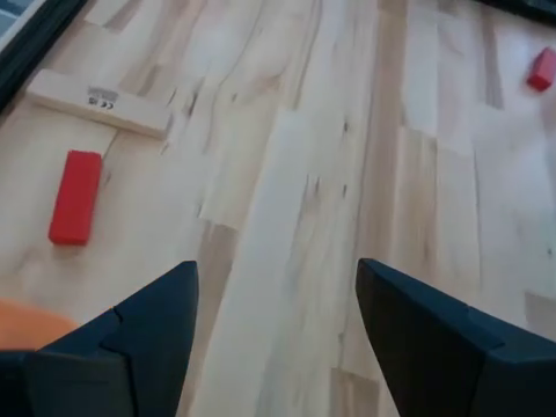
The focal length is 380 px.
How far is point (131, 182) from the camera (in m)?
0.314
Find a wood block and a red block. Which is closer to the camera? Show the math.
Wood block: pixel (118, 109), depth ≈ 32.7 cm
Red block: pixel (67, 232), depth ≈ 27.0 cm
Depths: 27.0 < 32.7
Answer: red block
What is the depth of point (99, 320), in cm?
7.0
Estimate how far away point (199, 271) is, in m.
0.291
